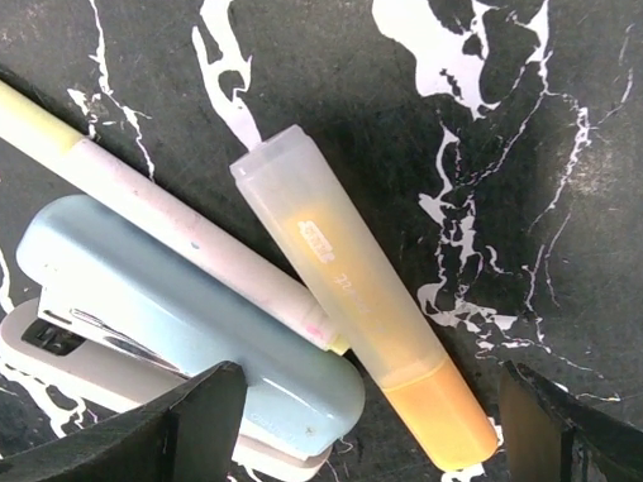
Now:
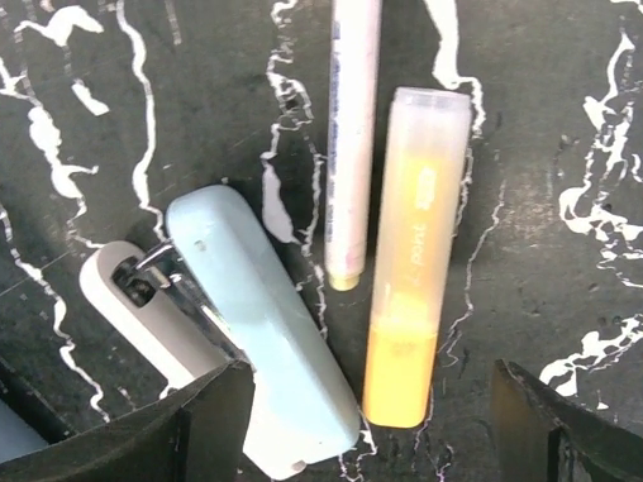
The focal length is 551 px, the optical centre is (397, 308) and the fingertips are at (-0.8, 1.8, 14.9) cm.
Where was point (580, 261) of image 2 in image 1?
[455, 352]
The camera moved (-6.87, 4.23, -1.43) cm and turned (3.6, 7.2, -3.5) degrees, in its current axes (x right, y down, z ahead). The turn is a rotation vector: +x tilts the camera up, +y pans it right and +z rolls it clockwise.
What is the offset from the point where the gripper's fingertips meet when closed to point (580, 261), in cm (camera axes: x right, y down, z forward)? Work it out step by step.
Same point in image 1: (455, 352)
Lens distortion: small
With the camera's turn undone = (455, 352) rotated by (-3.6, -7.2, 3.5) degrees = (382, 388)
Disparity in x = 382 − 580 = -198 px
Pixels from centre = 382 − 397 = -15 px
Depth = (focal length × move right − pixels from centre × move ahead) / disparity = (551 × (-6.87) − (-15) × (-1.43)) / (-198) = (-3785.37 − 21.45) / (-198) = -3806.82 / (-198) = 19.2 cm
Right of the camera = (x − centre x) × depth / focal length = (580 − 397) × 19.2 / 551 = 6.4 cm
Down from the camera = (y − centre y) × depth / focal length = (261 − 308) × 19.2 / 551 = -1.6 cm
From the fingertips = (right, down, depth) − fingertips = (6.4, -1.6, 19.2) − (-0.8, 1.8, 14.9) = (7.2, -3.4, 4.3) cm
Between the fingers? no
